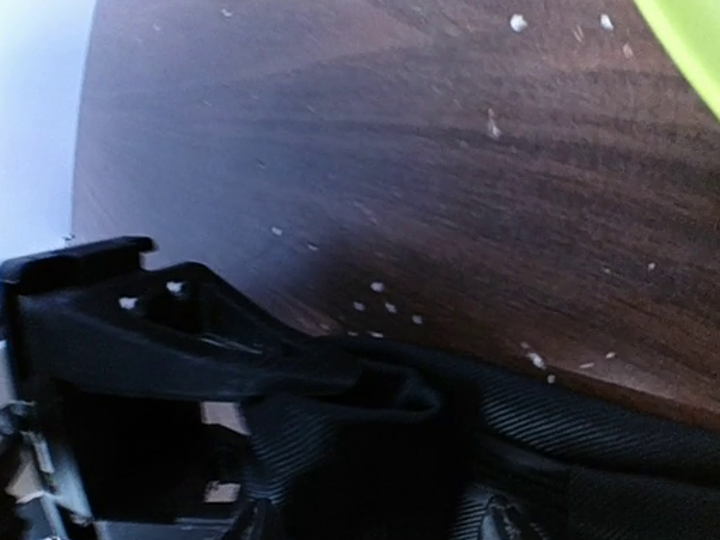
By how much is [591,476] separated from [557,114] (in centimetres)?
7.4

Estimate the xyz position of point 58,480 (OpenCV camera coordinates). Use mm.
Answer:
(-90, 63, 114)

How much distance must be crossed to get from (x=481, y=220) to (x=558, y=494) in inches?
2.49

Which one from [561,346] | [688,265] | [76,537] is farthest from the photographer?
[76,537]

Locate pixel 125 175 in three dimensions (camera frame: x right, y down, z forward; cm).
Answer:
(-18.3, -7.3, 33.8)

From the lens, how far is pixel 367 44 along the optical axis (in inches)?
5.11

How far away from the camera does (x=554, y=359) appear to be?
9.4 cm

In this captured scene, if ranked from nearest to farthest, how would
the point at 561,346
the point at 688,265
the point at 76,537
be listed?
the point at 688,265 → the point at 561,346 → the point at 76,537

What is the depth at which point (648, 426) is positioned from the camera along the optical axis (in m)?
0.076

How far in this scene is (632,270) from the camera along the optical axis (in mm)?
80

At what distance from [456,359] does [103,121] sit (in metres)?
0.441

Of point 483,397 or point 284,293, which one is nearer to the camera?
point 483,397

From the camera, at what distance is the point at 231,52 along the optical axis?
0.642ft

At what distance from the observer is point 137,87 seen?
316 mm

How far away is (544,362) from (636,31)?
0.071 m

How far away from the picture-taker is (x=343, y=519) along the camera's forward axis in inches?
3.58

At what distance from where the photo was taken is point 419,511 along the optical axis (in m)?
0.098

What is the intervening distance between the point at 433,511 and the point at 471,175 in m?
0.079

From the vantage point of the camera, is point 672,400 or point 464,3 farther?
point 464,3

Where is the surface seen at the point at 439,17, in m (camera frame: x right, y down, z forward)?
(0.020, -0.065, 0.110)

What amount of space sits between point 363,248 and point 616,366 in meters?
0.077

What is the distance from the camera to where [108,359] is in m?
0.103

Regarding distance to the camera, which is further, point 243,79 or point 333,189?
point 243,79
